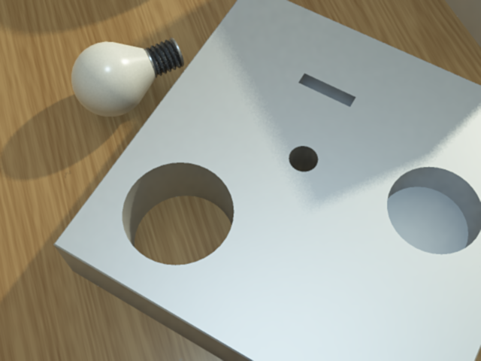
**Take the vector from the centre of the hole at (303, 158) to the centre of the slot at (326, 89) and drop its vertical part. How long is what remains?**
approx. 33 millimetres

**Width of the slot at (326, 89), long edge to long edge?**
approx. 5 millimetres

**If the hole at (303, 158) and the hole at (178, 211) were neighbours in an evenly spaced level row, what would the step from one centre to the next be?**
approx. 51 millimetres

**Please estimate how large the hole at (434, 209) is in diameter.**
approx. 35 millimetres

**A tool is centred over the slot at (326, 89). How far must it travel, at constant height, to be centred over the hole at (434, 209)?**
approx. 63 millimetres

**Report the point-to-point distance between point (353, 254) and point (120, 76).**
approx. 118 millimetres

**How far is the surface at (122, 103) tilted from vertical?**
approx. 9 degrees

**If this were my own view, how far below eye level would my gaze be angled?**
approx. 64 degrees

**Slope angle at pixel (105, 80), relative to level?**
approx. 36 degrees

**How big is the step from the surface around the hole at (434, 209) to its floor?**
approx. 17 millimetres

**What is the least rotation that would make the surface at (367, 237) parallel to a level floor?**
approx. 0 degrees

